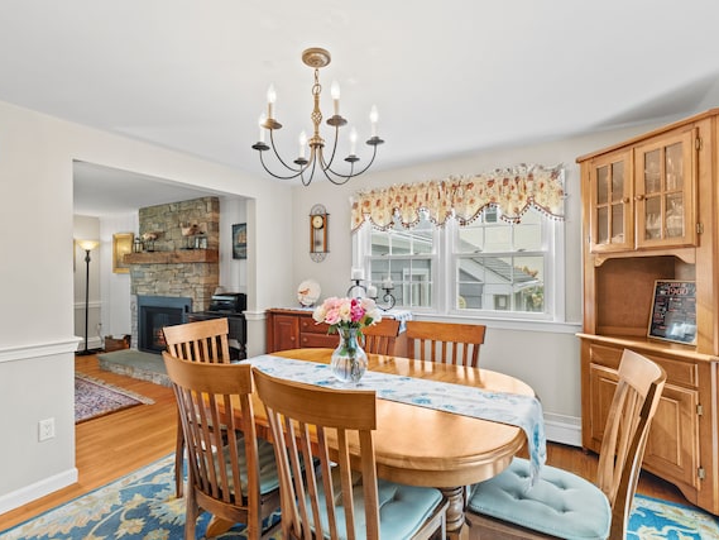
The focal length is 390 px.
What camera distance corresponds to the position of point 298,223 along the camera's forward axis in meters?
4.49

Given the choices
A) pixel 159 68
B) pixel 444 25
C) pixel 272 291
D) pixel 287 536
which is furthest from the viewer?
pixel 272 291

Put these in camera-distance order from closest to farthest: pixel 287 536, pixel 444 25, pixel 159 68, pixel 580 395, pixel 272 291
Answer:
pixel 287 536
pixel 444 25
pixel 159 68
pixel 580 395
pixel 272 291

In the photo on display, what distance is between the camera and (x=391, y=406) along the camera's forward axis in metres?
1.64

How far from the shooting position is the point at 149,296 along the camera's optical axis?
5707 mm

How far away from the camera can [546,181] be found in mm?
3075

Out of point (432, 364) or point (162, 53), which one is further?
point (432, 364)

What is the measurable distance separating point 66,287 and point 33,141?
927mm

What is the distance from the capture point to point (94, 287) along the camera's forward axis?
6.57 m

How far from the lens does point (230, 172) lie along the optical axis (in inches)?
147

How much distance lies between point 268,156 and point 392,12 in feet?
6.94

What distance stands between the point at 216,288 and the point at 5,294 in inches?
114

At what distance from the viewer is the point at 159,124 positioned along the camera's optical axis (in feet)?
8.61

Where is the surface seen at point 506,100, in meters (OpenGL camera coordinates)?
(0.88, 1.01, -2.34)

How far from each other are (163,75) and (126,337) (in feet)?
17.3

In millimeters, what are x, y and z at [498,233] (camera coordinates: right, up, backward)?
(1235, 326, -3469)

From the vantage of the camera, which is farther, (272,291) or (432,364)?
(272,291)

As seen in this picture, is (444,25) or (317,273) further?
(317,273)

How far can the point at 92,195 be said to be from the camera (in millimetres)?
4931

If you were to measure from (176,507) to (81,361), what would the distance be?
481 cm

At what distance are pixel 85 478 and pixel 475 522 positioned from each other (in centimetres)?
252

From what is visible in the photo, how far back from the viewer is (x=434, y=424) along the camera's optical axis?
1466mm

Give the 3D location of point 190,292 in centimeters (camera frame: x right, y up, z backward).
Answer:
(-231, -31, -522)
